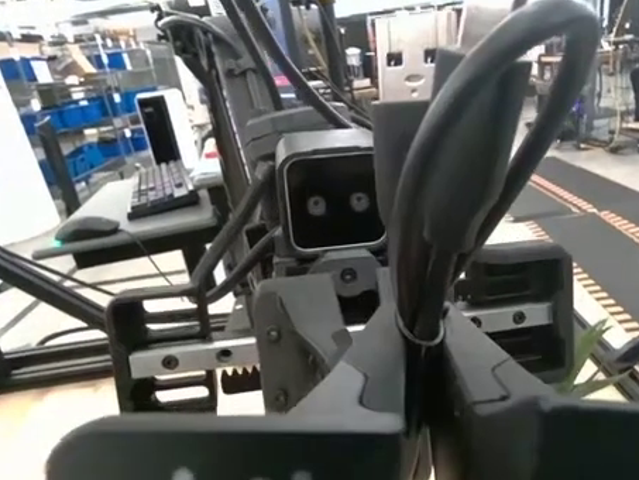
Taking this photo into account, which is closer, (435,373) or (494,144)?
(494,144)

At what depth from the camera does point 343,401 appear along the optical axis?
66mm

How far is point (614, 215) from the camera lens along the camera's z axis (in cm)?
267.5

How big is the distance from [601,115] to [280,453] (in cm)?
521.7

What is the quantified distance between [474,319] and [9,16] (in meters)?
5.189

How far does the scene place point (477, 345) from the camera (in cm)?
8.3

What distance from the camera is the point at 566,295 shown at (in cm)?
18.5

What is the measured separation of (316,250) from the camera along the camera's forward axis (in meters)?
0.201

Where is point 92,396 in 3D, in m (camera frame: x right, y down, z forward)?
(-0.032, 0.022, 0.066)

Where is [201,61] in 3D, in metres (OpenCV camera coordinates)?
(-0.092, -0.139, 0.367)

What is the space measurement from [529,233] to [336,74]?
1800 millimetres

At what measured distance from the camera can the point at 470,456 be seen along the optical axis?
6.2 centimetres

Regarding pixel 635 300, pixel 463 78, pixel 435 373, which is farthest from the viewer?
pixel 635 300

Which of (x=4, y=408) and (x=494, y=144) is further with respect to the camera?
(x=4, y=408)

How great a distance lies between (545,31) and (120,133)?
552.8cm

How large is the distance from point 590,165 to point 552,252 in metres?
4.075

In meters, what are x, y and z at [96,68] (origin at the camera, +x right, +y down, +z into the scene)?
(-2.223, -1.718, 4.793)

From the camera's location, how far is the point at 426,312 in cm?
8.5

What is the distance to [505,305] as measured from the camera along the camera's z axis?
18.8 centimetres

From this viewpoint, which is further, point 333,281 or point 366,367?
point 333,281

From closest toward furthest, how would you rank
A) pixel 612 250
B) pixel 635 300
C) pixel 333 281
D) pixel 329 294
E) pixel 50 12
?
pixel 329 294 → pixel 333 281 → pixel 635 300 → pixel 612 250 → pixel 50 12

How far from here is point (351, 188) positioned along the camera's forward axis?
0.197 meters

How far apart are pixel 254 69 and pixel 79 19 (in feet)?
17.289
